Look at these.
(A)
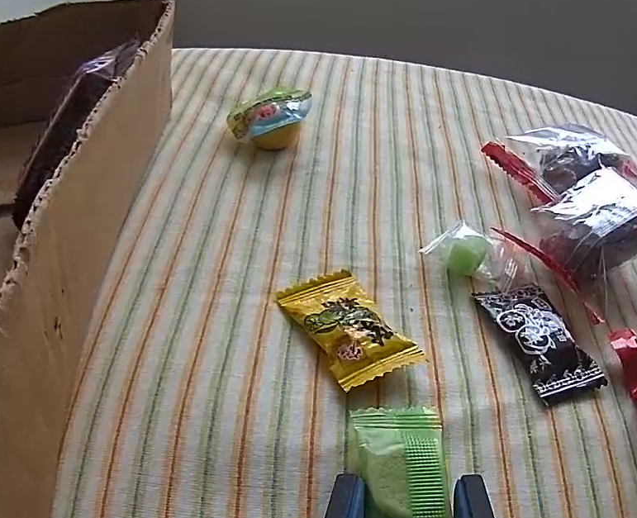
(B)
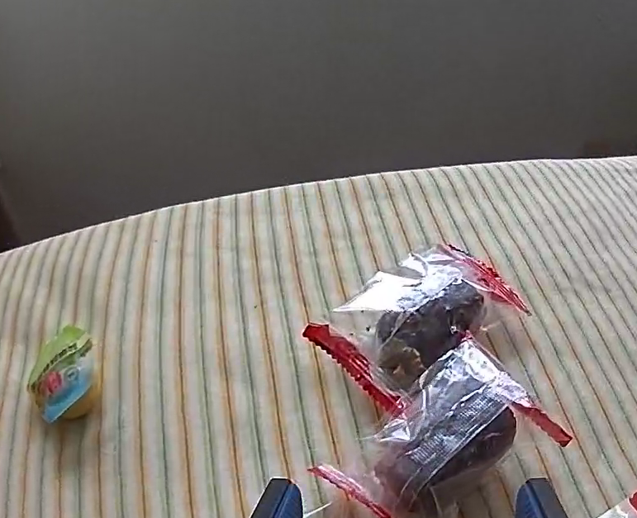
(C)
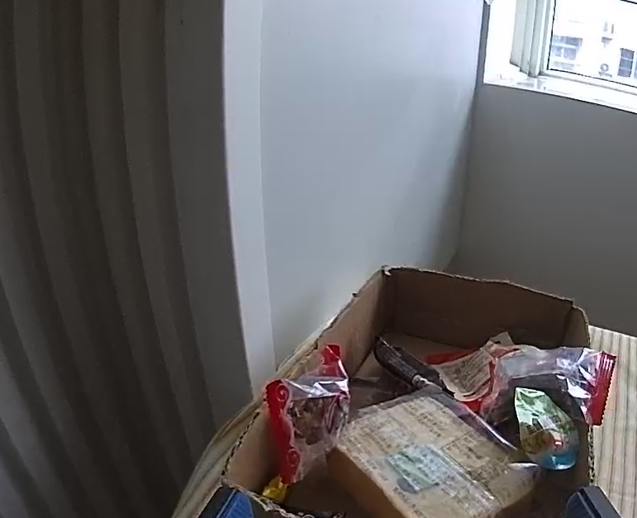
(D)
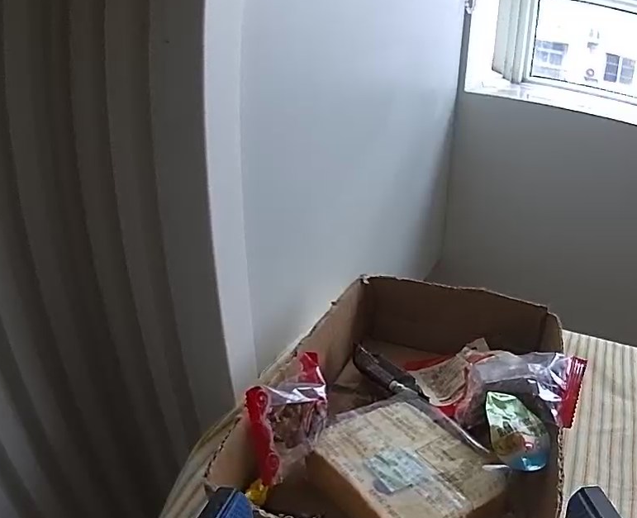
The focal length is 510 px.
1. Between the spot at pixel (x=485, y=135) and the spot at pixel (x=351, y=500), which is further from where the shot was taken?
spot at pixel (x=485, y=135)
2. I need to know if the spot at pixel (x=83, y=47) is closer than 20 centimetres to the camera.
Nope
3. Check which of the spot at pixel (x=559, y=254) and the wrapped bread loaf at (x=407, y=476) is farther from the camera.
spot at pixel (x=559, y=254)
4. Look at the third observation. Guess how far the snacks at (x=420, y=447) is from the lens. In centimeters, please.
25.5
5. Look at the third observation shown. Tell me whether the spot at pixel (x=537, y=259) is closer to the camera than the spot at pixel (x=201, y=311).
Nope
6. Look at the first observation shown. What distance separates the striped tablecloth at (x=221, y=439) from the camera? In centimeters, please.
12.9
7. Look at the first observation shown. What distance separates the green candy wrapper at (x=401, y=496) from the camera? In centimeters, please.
11.1
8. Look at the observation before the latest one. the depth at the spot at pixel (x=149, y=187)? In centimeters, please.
30.0
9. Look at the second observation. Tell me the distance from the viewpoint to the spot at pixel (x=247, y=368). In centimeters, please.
20.0
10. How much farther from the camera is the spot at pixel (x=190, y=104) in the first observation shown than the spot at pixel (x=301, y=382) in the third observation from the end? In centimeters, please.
6.7
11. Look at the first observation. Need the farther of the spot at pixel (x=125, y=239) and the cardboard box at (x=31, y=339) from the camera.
spot at pixel (x=125, y=239)
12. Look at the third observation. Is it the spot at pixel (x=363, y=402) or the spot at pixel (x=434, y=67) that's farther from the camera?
spot at pixel (x=434, y=67)
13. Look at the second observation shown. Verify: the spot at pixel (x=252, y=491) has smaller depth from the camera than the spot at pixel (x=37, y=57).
Yep
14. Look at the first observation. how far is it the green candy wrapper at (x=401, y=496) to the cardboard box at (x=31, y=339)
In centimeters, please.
9.4
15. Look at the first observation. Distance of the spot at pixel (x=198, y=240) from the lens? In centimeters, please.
18.6
